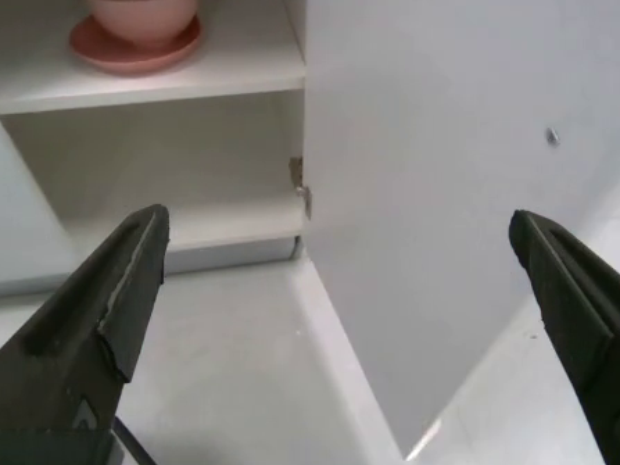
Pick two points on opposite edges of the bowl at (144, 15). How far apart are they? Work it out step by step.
Actual size ≈ 12.2 cm
Opposite edges: (95, 15), (194, 15)
Size in the image = 194 - 95 = 99 px
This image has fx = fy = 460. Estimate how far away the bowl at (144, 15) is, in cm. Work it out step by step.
Depth = focal length × actual size / size in the image = 460 × 12.2 / 99 = 56.7 cm
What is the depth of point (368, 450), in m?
0.693
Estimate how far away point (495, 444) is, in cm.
70.0
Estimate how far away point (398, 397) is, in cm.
56.1
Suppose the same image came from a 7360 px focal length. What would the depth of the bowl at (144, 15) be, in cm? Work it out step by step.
Depth = focal length × actual size / size in the image = 7360 × 12.2 / 99 = 907.0 cm
